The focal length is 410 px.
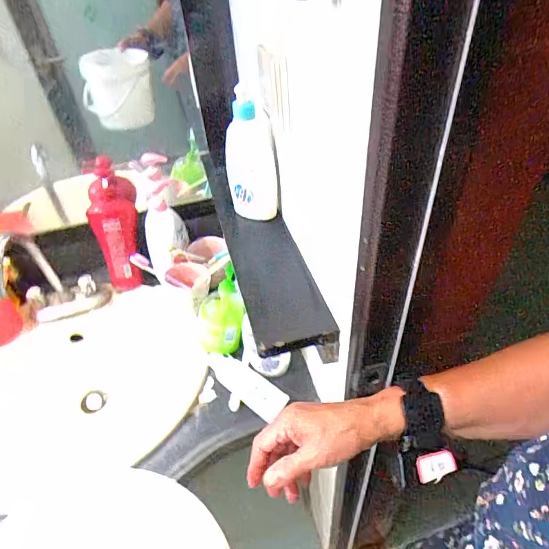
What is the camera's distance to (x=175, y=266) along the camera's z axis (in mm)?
845

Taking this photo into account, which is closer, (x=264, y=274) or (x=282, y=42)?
(x=282, y=42)

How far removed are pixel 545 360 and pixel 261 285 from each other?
32.9 cm

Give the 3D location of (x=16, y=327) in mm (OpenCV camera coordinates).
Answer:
(-545, 111, 863)

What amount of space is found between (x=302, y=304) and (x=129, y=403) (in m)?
0.609

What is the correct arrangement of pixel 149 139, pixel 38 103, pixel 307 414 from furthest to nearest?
pixel 38 103, pixel 149 139, pixel 307 414

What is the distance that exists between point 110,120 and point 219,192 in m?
0.893

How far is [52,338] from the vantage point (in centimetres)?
87.3

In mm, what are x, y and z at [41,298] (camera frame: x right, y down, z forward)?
(-488, 50, 854)

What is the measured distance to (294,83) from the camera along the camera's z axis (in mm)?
449

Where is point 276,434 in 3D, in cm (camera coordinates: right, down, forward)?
(0.2, 16.0, 40.8)

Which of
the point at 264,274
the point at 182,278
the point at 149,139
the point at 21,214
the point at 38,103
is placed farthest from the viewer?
the point at 38,103

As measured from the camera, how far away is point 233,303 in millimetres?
754

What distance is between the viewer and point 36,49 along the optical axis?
1.477 m

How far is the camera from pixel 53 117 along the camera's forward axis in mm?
1725

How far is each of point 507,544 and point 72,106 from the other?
1901 millimetres

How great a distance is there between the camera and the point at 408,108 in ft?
0.900

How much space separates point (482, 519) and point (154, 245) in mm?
724

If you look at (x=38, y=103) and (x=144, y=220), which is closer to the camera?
(x=144, y=220)

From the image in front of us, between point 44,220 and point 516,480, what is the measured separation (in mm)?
1054

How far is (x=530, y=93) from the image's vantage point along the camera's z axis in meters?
0.270

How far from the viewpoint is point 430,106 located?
27.4 cm

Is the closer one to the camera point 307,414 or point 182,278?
point 307,414
